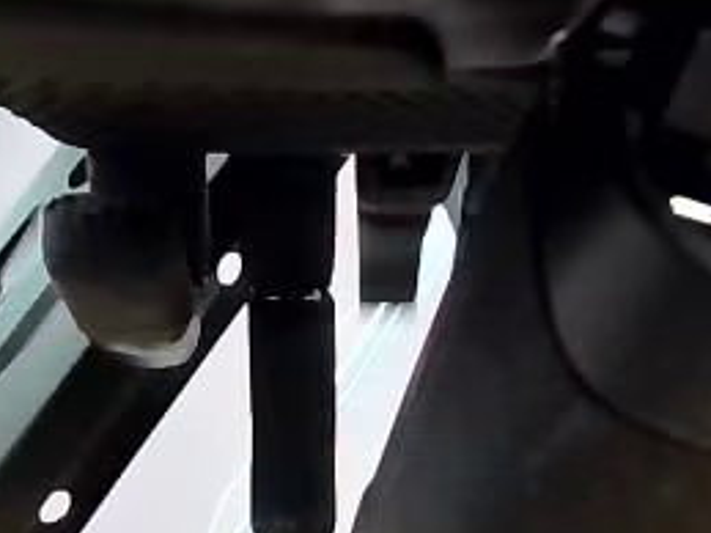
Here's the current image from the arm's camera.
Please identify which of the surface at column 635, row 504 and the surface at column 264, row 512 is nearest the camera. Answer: The surface at column 635, row 504 is closer.
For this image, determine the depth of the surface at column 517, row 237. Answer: The depth is 0.063 metres.
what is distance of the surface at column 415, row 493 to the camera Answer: About 0.070 metres.
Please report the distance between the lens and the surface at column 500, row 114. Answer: Estimated at 0.071 metres.
